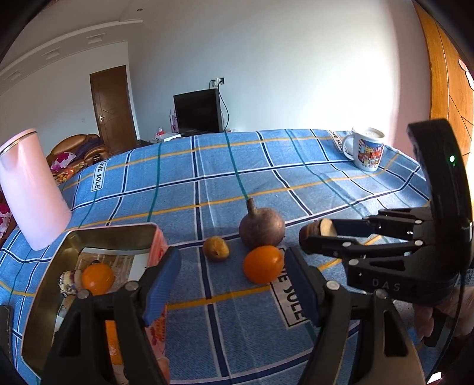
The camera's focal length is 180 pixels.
Q: Moving the mug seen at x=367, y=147 the greatest distance sideways to touch a side border, which border, left or right, would it touch?
A: left
Q: If the two objects were actually the same size, which would look smaller in the image, the mug or the small yellow-brown fruit seen at x=214, y=248?
A: the mug
Q: If a sideways scanning beam hits the mug after the small yellow-brown fruit seen at x=214, y=248, is it travelling toward the right or left?
A: right
Q: Suppose a lens blur is added that grows stronger with distance from the camera. Which of the mug or the orange fruit seen at x=264, y=262 would be more blurred?
A: the mug
